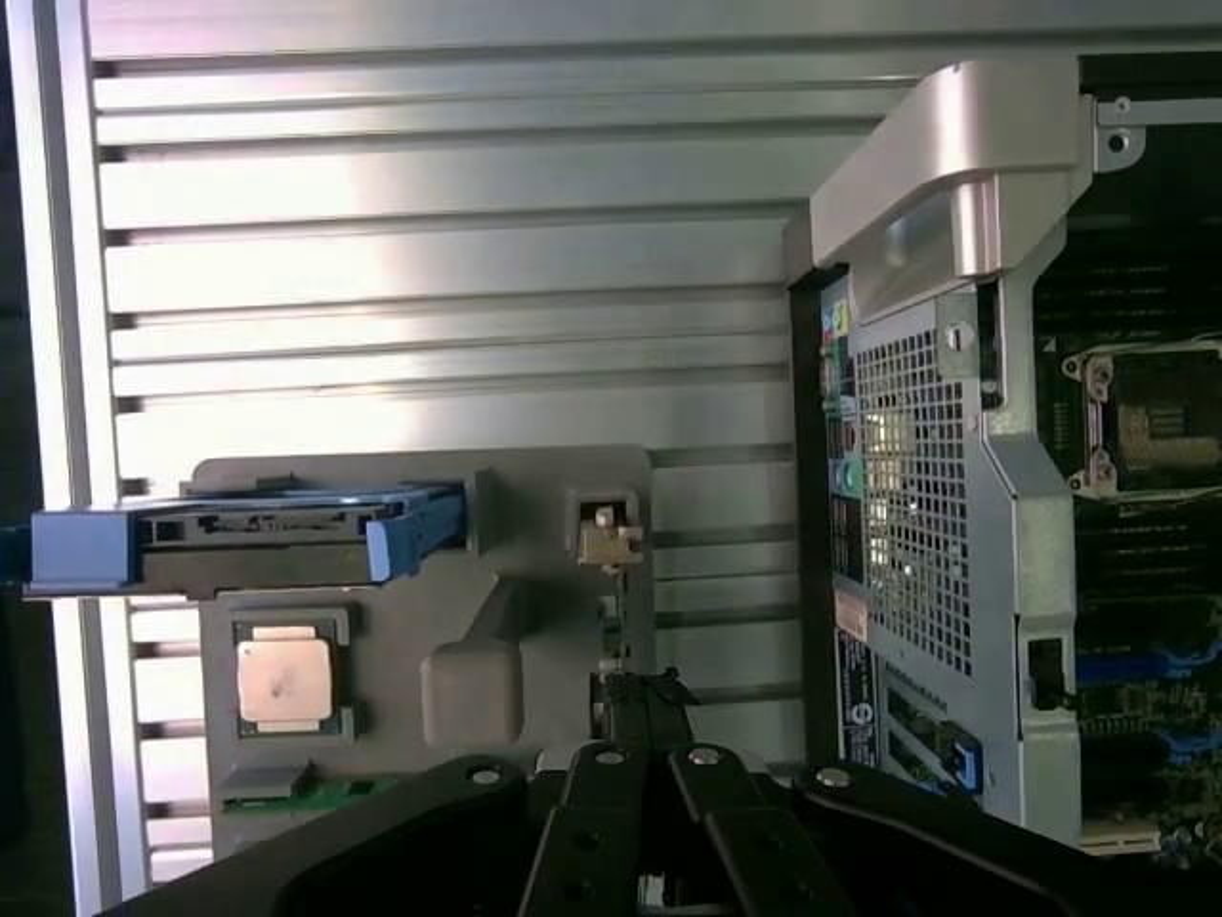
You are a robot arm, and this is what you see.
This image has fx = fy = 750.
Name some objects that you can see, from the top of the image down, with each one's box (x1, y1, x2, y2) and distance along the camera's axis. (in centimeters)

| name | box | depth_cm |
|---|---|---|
| silver computer case | [787, 57, 1096, 842] | 22.4 |
| green RAM module | [221, 778, 399, 816] | 34.4 |

